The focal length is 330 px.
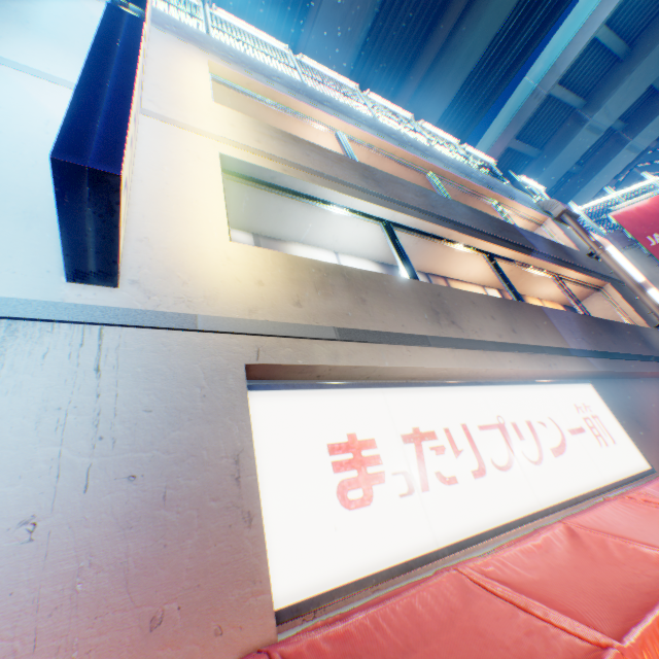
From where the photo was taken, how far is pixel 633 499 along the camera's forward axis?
129 inches

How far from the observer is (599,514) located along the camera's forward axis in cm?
301

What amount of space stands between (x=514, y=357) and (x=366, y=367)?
8.48ft

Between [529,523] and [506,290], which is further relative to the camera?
[506,290]

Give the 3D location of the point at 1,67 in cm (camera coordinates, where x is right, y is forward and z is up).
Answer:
(-316, 317, 252)

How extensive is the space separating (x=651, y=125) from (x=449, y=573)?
35203 millimetres

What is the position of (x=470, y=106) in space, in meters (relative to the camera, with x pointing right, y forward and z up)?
(9.61, 22.53, 15.24)

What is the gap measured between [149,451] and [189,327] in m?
0.92

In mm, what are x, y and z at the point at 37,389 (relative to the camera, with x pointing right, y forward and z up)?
(-1607, 1813, -332)

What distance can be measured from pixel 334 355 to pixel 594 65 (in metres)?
29.7

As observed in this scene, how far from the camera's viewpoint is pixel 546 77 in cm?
2148

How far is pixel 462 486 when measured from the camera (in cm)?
309

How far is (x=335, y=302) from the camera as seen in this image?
3.43 metres

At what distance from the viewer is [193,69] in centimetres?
514

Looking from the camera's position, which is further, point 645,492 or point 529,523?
point 645,492

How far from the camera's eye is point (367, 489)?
262cm

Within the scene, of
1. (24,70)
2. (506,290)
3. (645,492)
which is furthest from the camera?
(506,290)

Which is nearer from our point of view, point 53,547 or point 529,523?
point 53,547

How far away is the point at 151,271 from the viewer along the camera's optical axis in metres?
2.61

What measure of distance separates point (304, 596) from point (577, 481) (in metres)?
3.66

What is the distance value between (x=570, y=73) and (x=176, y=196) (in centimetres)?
2872

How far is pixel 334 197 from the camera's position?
16.5ft

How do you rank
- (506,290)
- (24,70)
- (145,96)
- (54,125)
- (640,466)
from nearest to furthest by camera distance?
1. (54,125)
2. (24,70)
3. (145,96)
4. (640,466)
5. (506,290)
